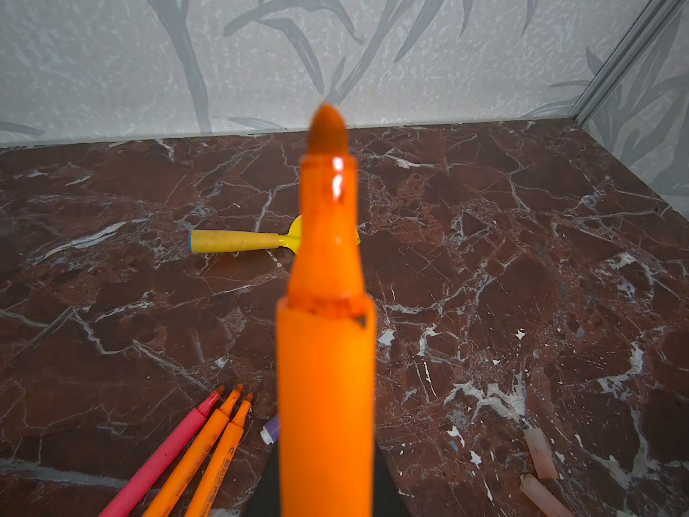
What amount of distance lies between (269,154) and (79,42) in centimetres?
27.9

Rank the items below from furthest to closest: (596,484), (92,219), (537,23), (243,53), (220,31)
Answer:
(537,23)
(243,53)
(220,31)
(92,219)
(596,484)

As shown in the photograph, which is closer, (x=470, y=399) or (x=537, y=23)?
(x=470, y=399)

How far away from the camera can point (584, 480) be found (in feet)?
0.897

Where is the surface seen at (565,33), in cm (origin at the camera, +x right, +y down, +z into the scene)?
(41.0, -39.3, 56.5)

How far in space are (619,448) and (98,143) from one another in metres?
0.743

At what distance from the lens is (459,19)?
49.4cm

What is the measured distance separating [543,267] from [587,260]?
7.4 centimetres

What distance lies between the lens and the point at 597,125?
682 millimetres

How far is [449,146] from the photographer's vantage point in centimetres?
54.1

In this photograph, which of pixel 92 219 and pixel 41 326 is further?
pixel 92 219

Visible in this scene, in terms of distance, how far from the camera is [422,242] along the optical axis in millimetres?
404

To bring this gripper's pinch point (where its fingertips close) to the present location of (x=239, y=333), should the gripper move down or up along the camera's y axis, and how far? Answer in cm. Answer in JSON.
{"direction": "down", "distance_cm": 2.3}

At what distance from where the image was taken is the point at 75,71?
390 mm

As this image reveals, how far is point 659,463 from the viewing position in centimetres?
29.1

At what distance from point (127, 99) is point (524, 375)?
645mm

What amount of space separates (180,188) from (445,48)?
497mm

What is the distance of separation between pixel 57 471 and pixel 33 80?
1.562 feet

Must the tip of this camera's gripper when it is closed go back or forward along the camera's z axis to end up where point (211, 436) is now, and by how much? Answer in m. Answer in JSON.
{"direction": "forward", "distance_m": 0.140}

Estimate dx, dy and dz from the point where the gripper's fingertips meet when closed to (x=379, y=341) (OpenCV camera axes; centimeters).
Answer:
(4.3, 3.3, 22.4)

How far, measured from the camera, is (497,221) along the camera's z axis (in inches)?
17.65

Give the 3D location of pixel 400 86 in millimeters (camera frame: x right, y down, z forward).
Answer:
(102, -299, 545)

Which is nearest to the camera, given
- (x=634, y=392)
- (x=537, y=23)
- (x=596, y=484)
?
(x=596, y=484)

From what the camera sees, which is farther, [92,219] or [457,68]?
[457,68]

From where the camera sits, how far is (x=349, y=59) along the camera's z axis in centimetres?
48.7

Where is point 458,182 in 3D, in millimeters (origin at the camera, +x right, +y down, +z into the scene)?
(185, -117, 487)

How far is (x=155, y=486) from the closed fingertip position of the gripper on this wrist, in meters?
0.224
